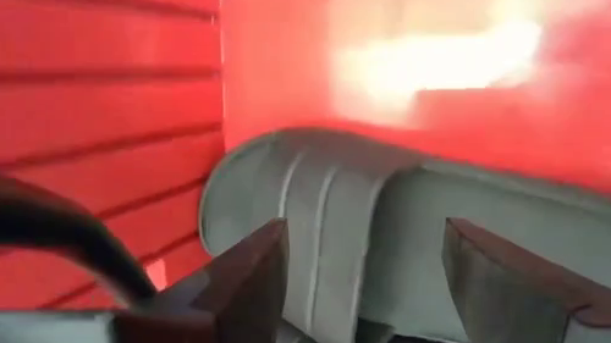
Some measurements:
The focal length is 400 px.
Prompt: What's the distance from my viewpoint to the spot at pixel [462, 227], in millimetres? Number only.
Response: 95

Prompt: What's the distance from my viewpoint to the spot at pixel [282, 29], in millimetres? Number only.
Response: 208

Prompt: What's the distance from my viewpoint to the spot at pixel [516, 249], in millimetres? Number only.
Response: 80

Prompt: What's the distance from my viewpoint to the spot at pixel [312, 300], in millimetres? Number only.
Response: 172

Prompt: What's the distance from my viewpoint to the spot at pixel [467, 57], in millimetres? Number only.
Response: 168

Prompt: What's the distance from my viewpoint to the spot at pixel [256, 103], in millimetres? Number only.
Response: 228

